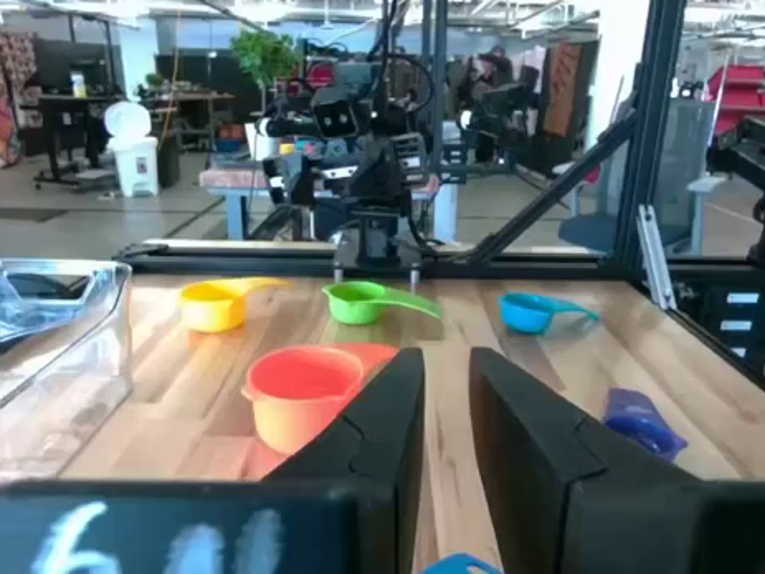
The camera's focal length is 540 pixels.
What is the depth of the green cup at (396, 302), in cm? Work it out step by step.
Actual size ≈ 12.0 cm
Endpoints: (329, 302), (435, 302)
Size in pixels = 435 − 329 = 106 px
Distance = focal length × actual size / size in pixels = 540 × 12.0 / 106 = 61.1 cm
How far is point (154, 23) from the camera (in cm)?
440.4
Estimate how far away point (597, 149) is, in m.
0.726
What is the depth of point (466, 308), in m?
0.666
